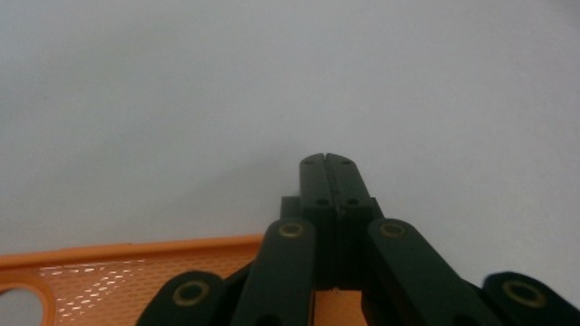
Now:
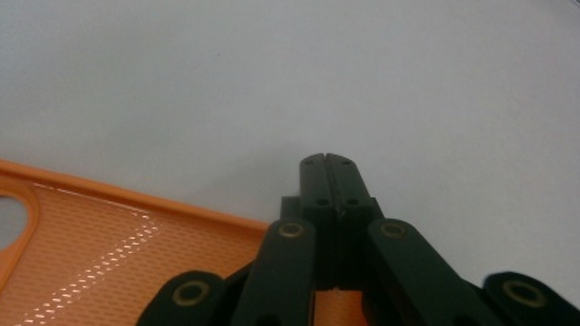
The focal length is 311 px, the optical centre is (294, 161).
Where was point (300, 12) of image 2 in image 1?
[361, 65]
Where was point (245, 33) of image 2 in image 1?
[305, 91]
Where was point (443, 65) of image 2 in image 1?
[508, 123]
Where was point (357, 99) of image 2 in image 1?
[421, 164]
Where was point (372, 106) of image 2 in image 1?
[436, 172]
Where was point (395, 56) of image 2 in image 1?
[457, 114]
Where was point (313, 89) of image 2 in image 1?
[376, 153]
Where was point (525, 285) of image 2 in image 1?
on the gripper
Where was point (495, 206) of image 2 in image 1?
[568, 288]
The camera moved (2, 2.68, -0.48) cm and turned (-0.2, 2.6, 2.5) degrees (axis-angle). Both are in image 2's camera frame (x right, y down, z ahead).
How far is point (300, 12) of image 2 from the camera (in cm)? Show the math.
In image 1: (361, 65)
Lens distortion: small
Without the rotation = (361, 65) rotated by (0.2, -2.6, -2.5) degrees = (342, 62)
Shift in y = 62 - 12 = 50 px
Pixels from centre = 62 - 161 = -99 px
Depth = (focal length · move down - pixels from centre · move ahead) / shift = (311 · 2.68 - (-99) · (-0.48)) / 50 = (833.48 - 47.52) / 50 = 785.96 / 50 = 15.7 cm
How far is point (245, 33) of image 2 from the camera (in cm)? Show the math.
In image 1: (305, 91)
Lens distortion: small
Without the rotation = (305, 91) rotated by (0.2, -2.6, -2.5) degrees = (288, 90)
Shift in y = 90 - 33 = 57 px
Pixels from centre = 90 - 161 = -71 px
Depth = (focal length · move down - pixels from centre · move ahead) / shift = (311 · 2.68 - (-71) · (-0.48)) / 57 = (833.48 - 34.08) / 57 = 799.4 / 57 = 14.0 cm
